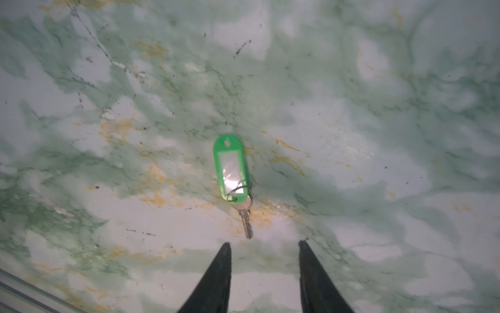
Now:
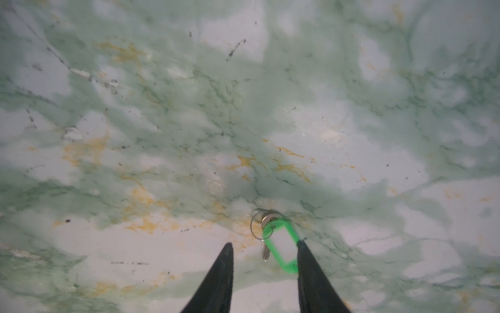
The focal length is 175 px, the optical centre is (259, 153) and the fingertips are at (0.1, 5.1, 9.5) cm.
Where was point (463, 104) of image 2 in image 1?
[472, 109]
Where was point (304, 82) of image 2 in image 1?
[302, 79]
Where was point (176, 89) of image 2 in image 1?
[190, 81]
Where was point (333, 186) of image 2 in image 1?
[328, 182]
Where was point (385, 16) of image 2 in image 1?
[384, 19]
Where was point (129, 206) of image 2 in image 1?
[144, 180]
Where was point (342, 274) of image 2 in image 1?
[335, 277]
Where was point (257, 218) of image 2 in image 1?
[253, 205]
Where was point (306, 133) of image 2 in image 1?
[303, 128]
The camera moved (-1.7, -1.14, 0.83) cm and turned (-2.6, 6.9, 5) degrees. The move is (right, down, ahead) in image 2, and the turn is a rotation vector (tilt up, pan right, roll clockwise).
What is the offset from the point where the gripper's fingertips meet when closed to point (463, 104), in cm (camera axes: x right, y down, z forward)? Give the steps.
Same point in image 1: (472, 109)
Lens distortion: small
With the camera's turn undone = (472, 109) rotated by (2.6, -6.9, -5) degrees = (424, 91)
Disparity in x = 424 - 463 = -39 px
Pixels from centre = 424 - 259 = 165 px
Depth = (focal length · move right - pixels from centre · move ahead) / disparity = (175 · (-1.7) - 165 · 0.83) / (-39) = (-297.5 - 136.95) / (-39) = -434.45 / (-39) = 11.1 cm
Right of the camera ≈ 13.0 cm
Down from the camera ≈ -2.9 cm
From the fingertips = (right, down, depth) - fingertips = (13.0, -2.9, 11.1) - (0.1, 5.1, 9.5) = (12.9, -8.0, 1.6) cm
Would closing now pinch that exact spot? no
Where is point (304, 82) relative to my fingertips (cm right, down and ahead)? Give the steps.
Same point in image 1: (302, 79)
Lens distortion: small
With the camera's turn undone = (302, 79) rotated by (2.6, -6.9, -5) degrees = (274, 68)
Disparity in x = 274 - 304 = -30 px
Pixels from centre = 274 - 259 = 15 px
Depth = (focal length · move right - pixels from centre · move ahead) / disparity = (175 · (-1.7) - 15 · 0.83) / (-30) = (-297.5 - 12.45) / (-30) = -309.95 / (-30) = 10.3 cm
Right of the camera ≈ 2.6 cm
Down from the camera ≈ -3.9 cm
From the fingertips = (right, down, depth) - fingertips = (2.6, -3.9, 10.3) - (0.1, 5.1, 9.5) = (2.5, -9.0, 0.8) cm
Would closing now pinch that exact spot? no
